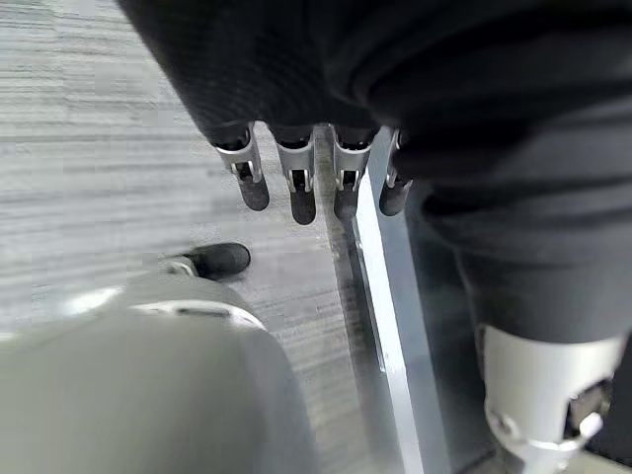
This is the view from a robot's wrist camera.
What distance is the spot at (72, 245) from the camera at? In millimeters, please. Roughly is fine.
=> 476 mm
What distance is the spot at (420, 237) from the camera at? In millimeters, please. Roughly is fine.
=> 518 mm
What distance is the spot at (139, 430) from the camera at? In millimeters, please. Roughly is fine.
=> 94 mm
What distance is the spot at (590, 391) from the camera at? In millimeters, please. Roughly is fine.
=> 65 mm
